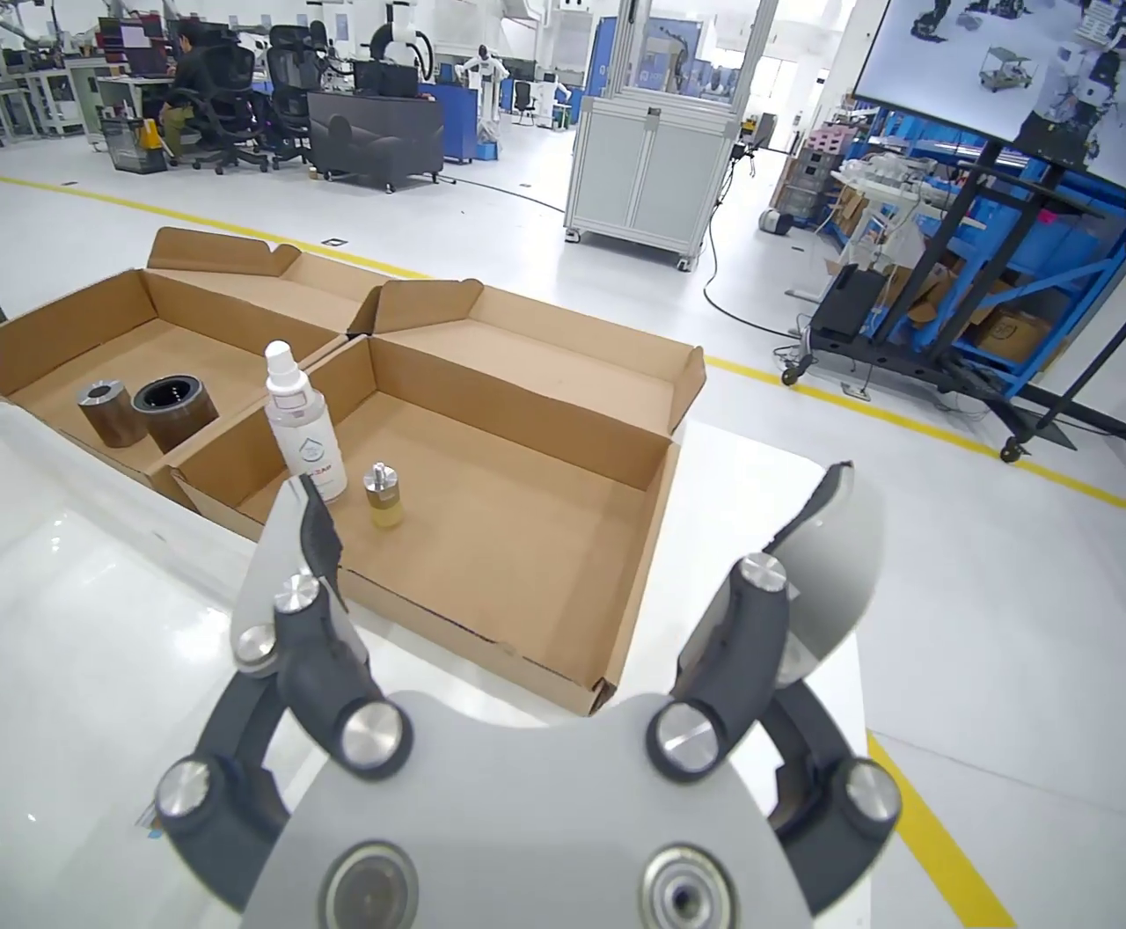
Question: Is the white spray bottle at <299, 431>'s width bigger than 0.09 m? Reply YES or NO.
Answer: NO

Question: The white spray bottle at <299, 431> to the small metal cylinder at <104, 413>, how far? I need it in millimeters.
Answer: Best guess: 209 mm.

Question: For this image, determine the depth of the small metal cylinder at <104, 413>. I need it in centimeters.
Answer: About 34.0 cm from the camera.

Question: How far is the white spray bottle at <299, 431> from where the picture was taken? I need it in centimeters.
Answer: Somewhere near 29.8 cm.

